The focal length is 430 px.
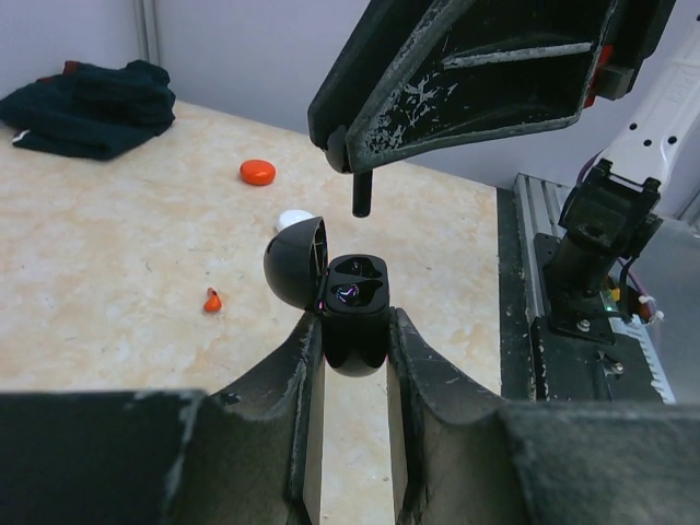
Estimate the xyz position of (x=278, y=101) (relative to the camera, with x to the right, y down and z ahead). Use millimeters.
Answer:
(-146, -307, 808)

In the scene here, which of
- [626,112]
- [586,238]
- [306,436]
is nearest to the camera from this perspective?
[306,436]

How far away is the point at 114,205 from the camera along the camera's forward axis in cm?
49.8

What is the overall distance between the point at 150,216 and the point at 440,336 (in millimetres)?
353

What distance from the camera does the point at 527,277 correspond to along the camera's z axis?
53.6 centimetres

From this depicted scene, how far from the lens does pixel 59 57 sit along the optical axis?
0.646 meters

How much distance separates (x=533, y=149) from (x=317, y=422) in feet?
2.466

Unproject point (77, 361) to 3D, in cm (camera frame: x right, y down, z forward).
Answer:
(-21.9, 7.7, 33.2)

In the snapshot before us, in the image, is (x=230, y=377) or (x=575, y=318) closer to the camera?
(x=230, y=377)

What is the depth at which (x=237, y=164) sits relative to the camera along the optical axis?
2.055ft

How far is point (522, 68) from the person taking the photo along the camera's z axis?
134 mm

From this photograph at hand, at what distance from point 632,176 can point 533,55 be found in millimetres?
370

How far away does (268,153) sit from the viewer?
2.210ft

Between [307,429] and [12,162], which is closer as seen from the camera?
[307,429]

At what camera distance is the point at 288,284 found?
0.125 m

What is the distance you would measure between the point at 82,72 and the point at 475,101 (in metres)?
0.666

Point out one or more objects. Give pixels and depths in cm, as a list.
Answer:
- table (120, 241): 45.2 cm
- black earbud (361, 195): 14.0 cm
- black charging case (358, 291): 12.8 cm
- red earbud (211, 301): 39.3 cm

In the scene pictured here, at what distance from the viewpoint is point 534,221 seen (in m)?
0.645
